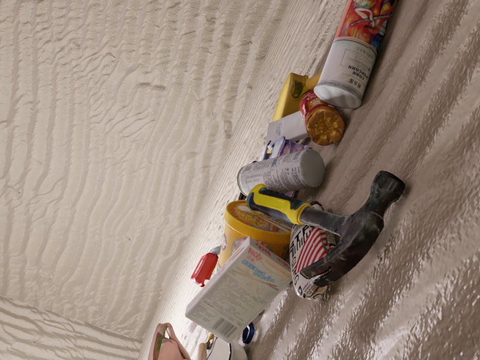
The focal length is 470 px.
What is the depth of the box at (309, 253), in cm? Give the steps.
Edge pixels: (315, 227), (303, 298)
True size ~ 8.9 cm
Size in pixels = sqrt((315 - 303)**2 + (298 - 227)**2) = 72 px
Depth = focal length * true size / size in pixels = 470 * 8.9 / 72 = 58.1 cm
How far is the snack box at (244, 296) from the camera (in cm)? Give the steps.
Edge pixels: (274, 254), (206, 330)
True size ~ 14.8 cm
Size in pixels = sqrt((274 - 206)**2 + (330 - 254)**2) = 102 px
Depth = focal length * true size / size in pixels = 470 * 14.8 / 102 = 68.2 cm
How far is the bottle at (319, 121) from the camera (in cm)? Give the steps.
Edge pixels: (299, 104), (342, 137)
True size ~ 8.9 cm
Size in pixels = sqrt((342 - 299)**2 + (137 - 104)**2) = 54 px
Depth = focal length * true size / size in pixels = 470 * 8.9 / 54 = 77.5 cm
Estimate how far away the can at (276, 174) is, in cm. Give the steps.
Edge pixels: (237, 182), (325, 165)
True size ~ 14.1 cm
Size in pixels = sqrt((325 - 237)**2 + (182 - 165)**2) = 90 px
Depth = focal length * true size / size in pixels = 470 * 14.1 / 90 = 73.6 cm
